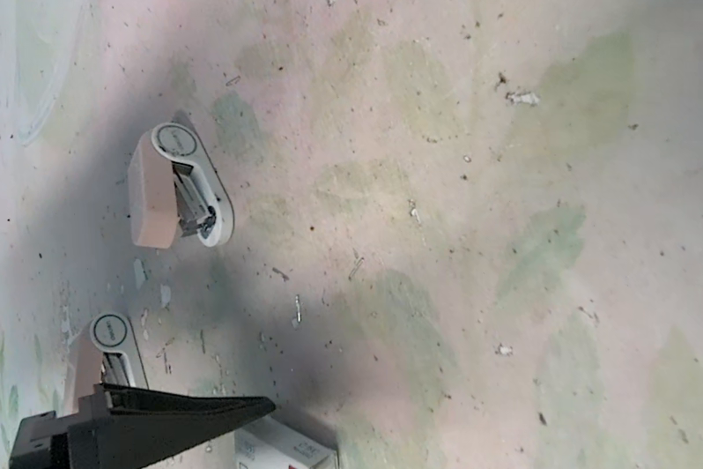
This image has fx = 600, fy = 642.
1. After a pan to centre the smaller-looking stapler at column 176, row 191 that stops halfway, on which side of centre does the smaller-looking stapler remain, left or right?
Left.
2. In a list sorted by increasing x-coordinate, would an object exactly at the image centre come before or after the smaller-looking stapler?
After.
